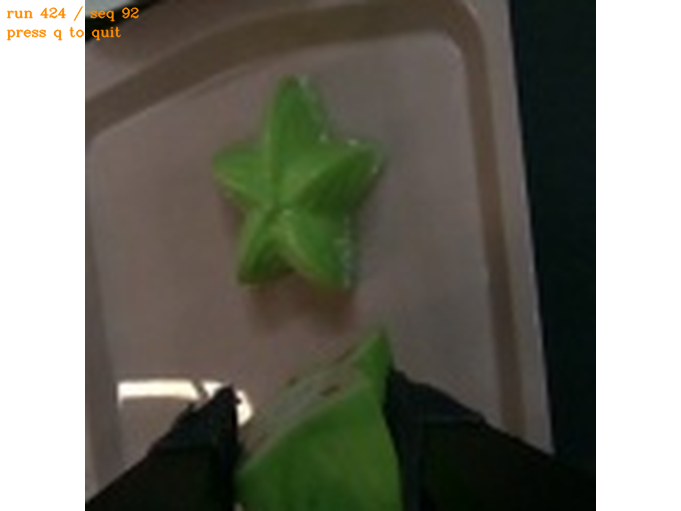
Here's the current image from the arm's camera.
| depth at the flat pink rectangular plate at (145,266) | 17.2 cm. |
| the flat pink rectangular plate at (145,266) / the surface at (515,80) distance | 9.9 cm. |
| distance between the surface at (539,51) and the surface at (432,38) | 2.3 cm. |
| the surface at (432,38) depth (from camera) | 15.0 cm. |
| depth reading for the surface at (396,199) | 15.4 cm. |
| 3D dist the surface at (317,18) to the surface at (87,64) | 6.3 cm. |
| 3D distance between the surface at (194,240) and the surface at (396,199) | 5.3 cm. |
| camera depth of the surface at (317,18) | 15.4 cm. |
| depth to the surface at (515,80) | 14.8 cm. |
